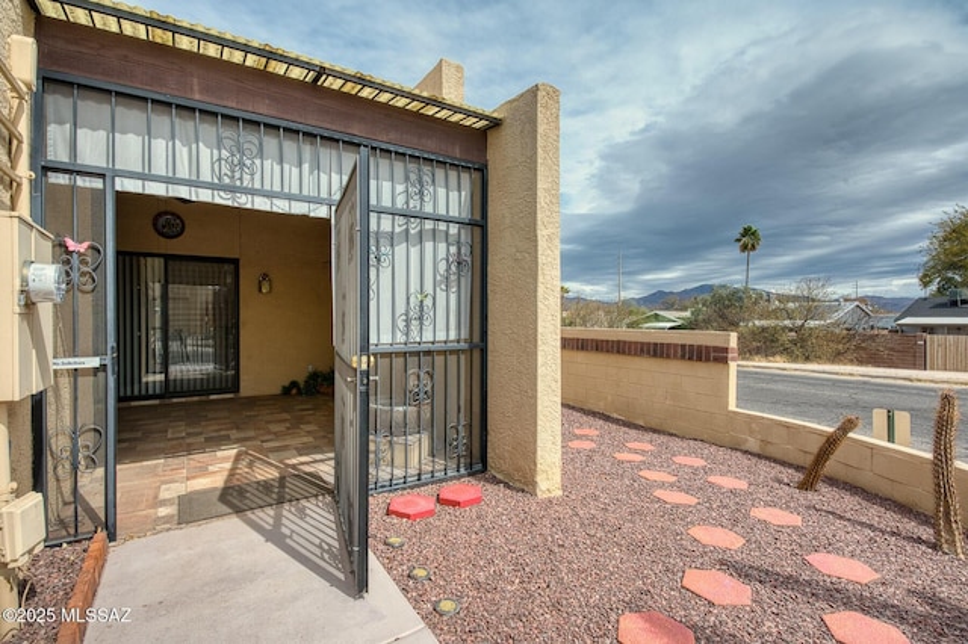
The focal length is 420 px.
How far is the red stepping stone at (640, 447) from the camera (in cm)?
541.0
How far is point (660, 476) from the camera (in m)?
4.348
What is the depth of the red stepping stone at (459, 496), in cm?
366.8
